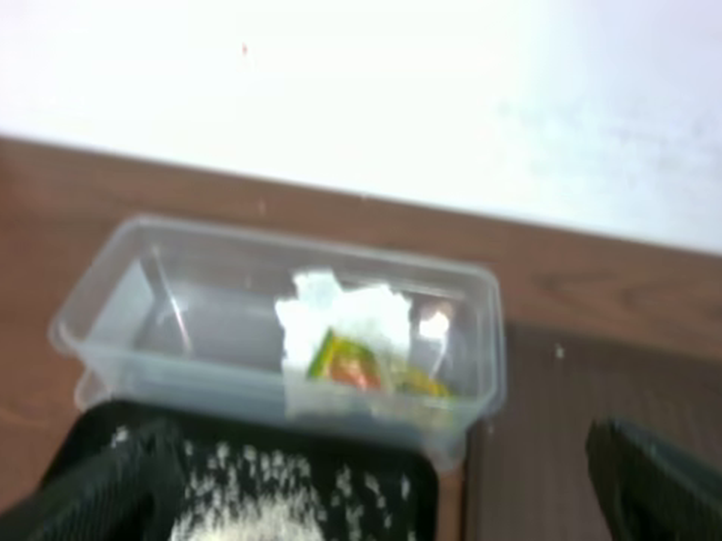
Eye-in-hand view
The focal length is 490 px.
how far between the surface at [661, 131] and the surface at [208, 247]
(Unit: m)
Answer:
Just about 0.474 m.
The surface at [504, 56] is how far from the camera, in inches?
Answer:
Roughly 18.6 in from the viewpoint.
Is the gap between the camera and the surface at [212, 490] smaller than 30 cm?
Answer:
No
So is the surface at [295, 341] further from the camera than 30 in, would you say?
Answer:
No
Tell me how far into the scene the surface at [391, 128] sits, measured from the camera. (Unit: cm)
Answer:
I'd estimate 55.2 cm.
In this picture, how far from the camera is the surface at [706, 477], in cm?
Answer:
I'd say 6.4 cm.
